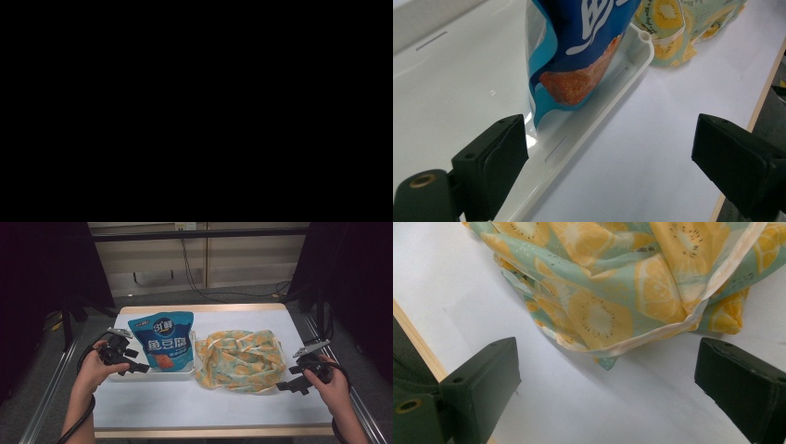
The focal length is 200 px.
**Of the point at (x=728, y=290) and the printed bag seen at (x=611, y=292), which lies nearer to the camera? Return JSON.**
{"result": "printed bag seen at (x=611, y=292)"}

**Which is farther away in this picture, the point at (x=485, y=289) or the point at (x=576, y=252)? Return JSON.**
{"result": "point at (x=485, y=289)"}

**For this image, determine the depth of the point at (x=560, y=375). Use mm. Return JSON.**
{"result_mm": 176}

